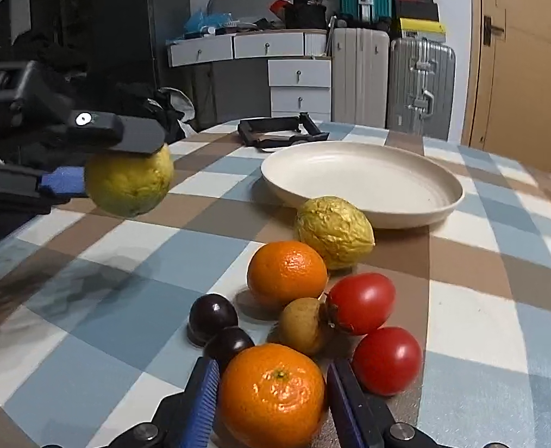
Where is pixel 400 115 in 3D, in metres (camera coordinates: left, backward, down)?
(-0.701, -1.755, -0.645)

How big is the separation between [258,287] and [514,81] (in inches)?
117.17

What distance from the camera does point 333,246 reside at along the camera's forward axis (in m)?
0.201

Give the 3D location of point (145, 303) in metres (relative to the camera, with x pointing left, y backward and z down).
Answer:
(0.083, -0.197, 0.048)

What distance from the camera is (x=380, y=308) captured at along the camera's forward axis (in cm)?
14.1

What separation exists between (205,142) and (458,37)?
8.473 feet

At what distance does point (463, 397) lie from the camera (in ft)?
0.426

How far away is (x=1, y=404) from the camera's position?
0.119 meters

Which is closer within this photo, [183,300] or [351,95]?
[183,300]

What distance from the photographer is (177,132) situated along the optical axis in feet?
3.196

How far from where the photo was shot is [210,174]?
401 millimetres

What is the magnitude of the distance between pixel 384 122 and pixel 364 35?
54.5 cm

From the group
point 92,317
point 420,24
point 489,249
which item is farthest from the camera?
point 420,24

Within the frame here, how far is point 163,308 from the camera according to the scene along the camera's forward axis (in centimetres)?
19.3

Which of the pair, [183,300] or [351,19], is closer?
[183,300]

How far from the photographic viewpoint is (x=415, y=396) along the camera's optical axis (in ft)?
0.439

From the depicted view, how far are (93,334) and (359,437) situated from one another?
167 millimetres

